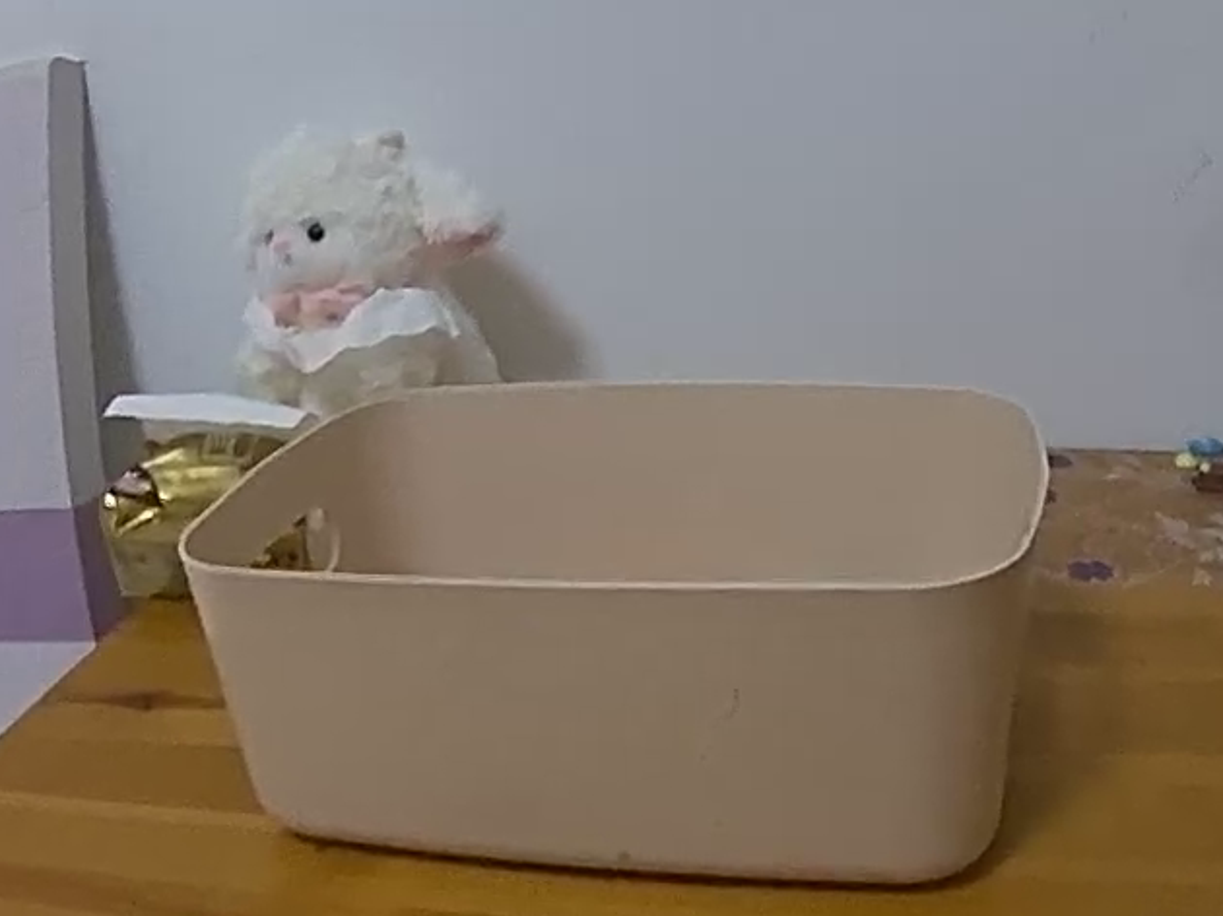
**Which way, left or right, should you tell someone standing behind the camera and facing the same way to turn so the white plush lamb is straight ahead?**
left

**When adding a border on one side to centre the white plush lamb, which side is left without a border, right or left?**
right

